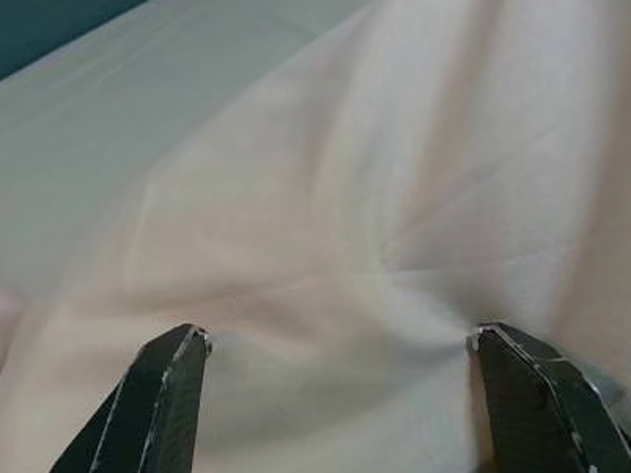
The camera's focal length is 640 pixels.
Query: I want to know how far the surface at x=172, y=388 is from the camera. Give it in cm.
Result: 8.7 centimetres
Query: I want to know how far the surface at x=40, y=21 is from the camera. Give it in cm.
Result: 85.7 centimetres
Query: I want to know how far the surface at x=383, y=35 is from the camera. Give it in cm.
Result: 13.5 centimetres
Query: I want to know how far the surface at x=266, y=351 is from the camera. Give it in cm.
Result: 11.4 centimetres
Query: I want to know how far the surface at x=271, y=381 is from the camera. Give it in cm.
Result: 11.2 centimetres
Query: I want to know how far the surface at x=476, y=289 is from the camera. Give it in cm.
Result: 11.2 centimetres
